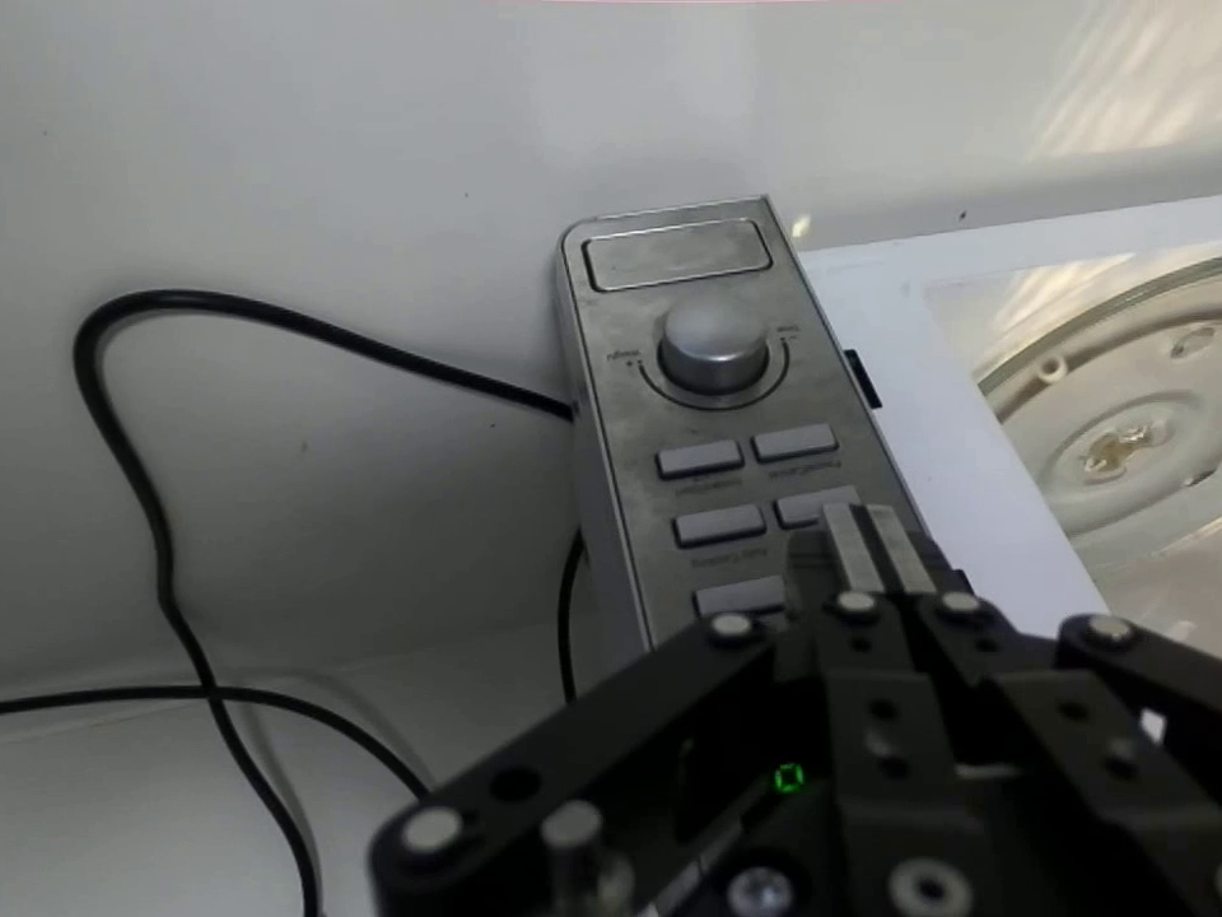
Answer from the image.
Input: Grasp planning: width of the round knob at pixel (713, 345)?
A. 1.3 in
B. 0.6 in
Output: A
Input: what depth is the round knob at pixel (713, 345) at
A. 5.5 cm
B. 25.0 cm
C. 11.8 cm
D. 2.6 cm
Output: B
